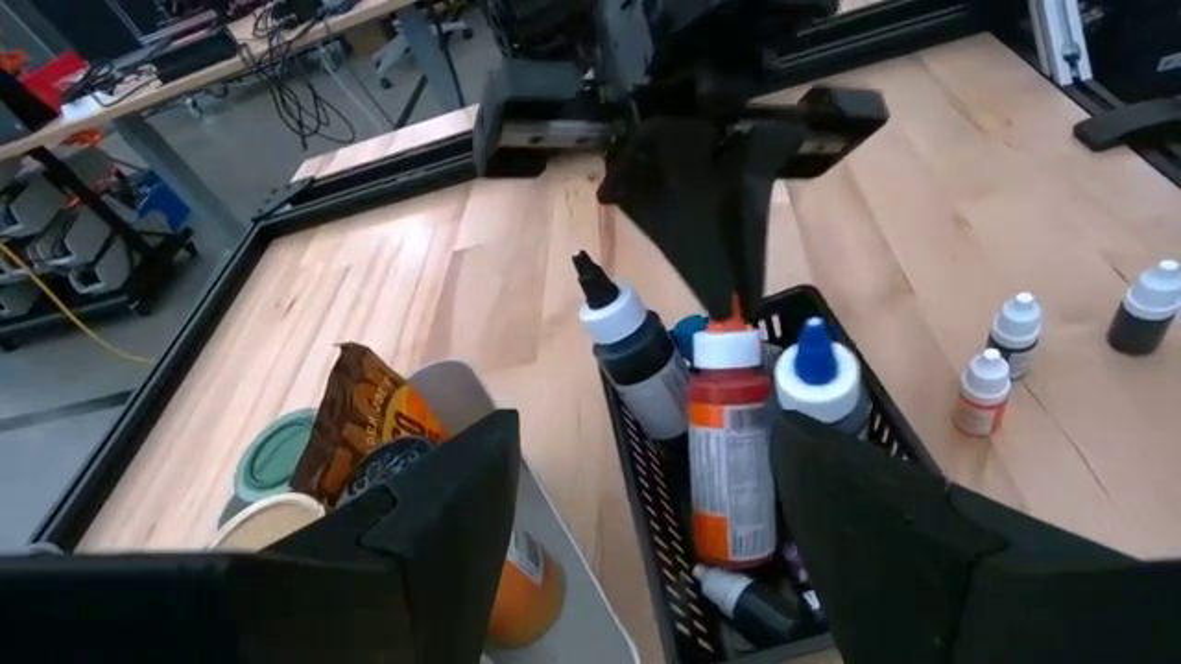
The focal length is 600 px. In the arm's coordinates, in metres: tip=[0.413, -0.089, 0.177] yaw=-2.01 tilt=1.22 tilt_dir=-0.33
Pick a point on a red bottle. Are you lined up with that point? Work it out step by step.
Red bottle: pixel (729, 434)
Going straight down, the gripper lands: below the picture
Gap right in the picture ≈ 0.012 m
Gap up in the picture ≈ 0.082 m
Picture right, in the arm's axes = (cos(yaw), sin(yaw)) = (cos(-2.01), sin(-2.01)) = (-0.425, -0.905)
Picture up, in the arm's axes = (-sin(yaw), cos(yaw)) = (0.905, -0.425)
Move = gap right · picture right + gap up · picture up = 0.012 · (-0.425, -0.905) + 0.082 · (0.905, -0.425) = (0.069, -0.046) m
New position = tip + move = (0.413, -0.089) + (0.069, -0.046) = (0.482, -0.135) m
Distance to move = √(0.069² + (-0.046)²) = 0.083 m
Lined up (within 0.02 m)? 0.083 ≥ 0.02, so no
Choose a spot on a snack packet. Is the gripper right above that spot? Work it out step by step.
Snack packet: pixel (366, 421)
Going straight down, the gripper lands: below the picture
Gap right in the picture ≈ -0.132 m
Gap up in the picture ≈ 0.095 m
Picture right, in the arm's axes = (cos(yaw), sin(yaw)) = (cos(-2.01), sin(-2.01)) = (-0.425, -0.905)
Picture up, in the arm's axes = (-sin(yaw), cos(yaw)) = (0.905, -0.425)
Move = gap right · picture right + gap up · picture up = -0.132 · (-0.425, -0.905) + 0.095 · (0.905, -0.425) = (0.142, 0.079) m
New position = tip + move = (0.413, -0.089) + (0.142, 0.079) = (0.555, -0.010) m
Distance to move = √(0.142² + 0.079²) = 0.162 m
Lined up (within 0.02 m)? 0.162 ≥ 0.02, so no
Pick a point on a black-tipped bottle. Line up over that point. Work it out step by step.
Black-tipped bottle: pixel (626, 342)
Going straight down, the gripper lands: below the picture
Gap right in the picture ≈ -0.022 m
Gap up in the picture ≈ 0.127 m
Picture right, in the arm's axes = (cos(yaw), sin(yaw)) = (cos(-2.01), sin(-2.01)) = (-0.425, -0.905)
Picture up, in the arm's axes = (-sin(yaw), cos(yaw)) = (0.905, -0.425)
Move = gap right · picture right + gap up · picture up = -0.022 · (-0.425, -0.905) + 0.127 · (0.905, -0.425) = (0.124, -0.034) m
New position = tip + move = (0.413, -0.089) + (0.124, -0.034) = (0.537, -0.123) m
Distance to move = √(0.124² + (-0.034)²) = 0.129 m
Lined up to begin with (within 0.02 m)? 0.129 ≥ 0.02, so no
